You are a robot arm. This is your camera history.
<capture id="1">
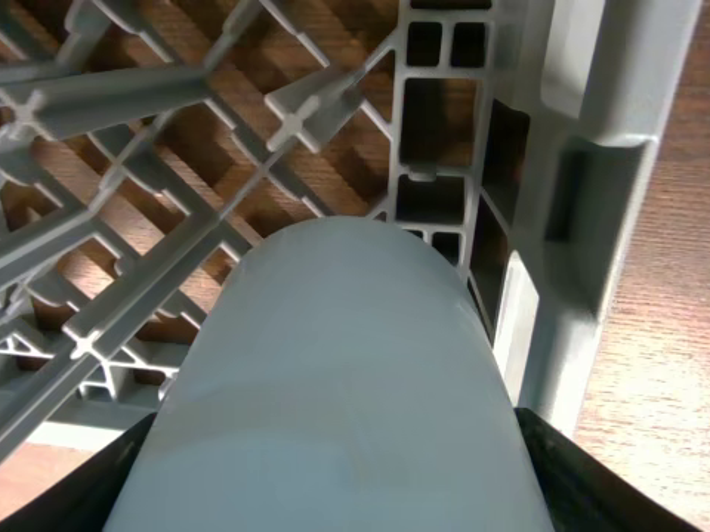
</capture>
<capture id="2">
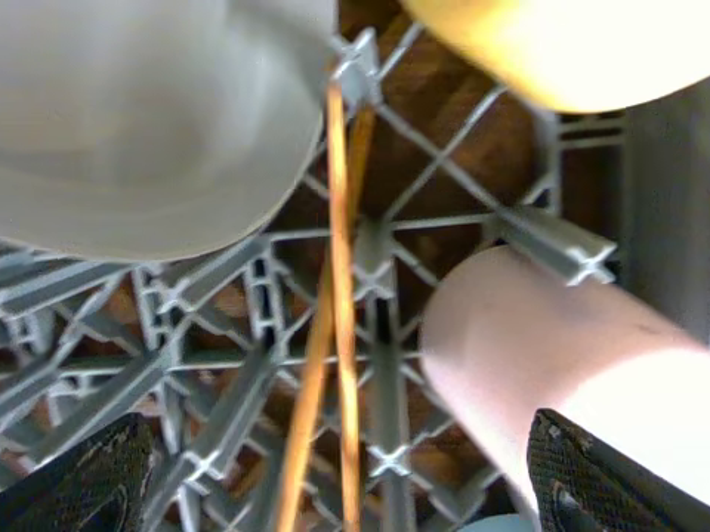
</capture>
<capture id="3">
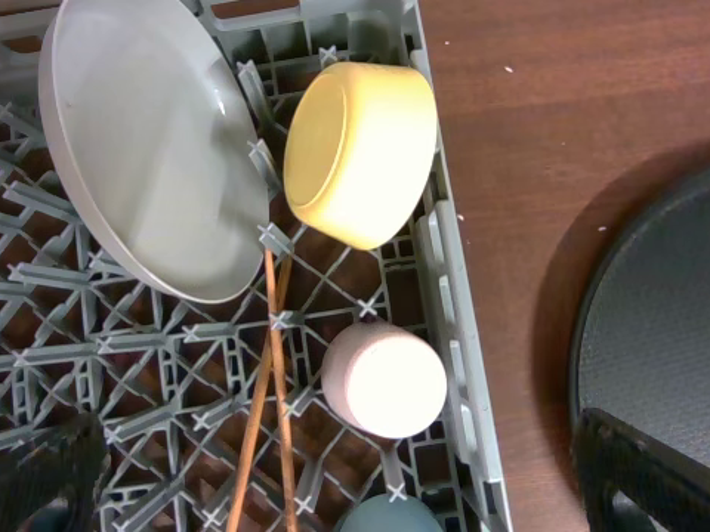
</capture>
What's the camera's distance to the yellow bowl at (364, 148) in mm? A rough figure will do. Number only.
256

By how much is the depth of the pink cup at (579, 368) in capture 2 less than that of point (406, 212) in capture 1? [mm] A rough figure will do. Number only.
63

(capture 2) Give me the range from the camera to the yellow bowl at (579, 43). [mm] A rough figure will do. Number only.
99

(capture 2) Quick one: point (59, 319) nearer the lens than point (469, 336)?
no

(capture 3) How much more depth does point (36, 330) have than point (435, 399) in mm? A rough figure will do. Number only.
101

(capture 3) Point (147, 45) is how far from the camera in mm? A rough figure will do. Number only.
278

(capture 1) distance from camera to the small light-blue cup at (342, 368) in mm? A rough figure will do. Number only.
63

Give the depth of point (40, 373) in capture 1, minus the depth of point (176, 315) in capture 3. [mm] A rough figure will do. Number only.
-183

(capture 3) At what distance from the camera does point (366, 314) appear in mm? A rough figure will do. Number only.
357

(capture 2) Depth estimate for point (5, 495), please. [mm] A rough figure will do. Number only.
62

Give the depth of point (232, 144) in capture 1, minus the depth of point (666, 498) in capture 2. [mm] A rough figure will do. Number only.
116

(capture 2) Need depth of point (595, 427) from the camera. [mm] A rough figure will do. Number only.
110

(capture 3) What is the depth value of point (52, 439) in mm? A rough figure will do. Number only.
79

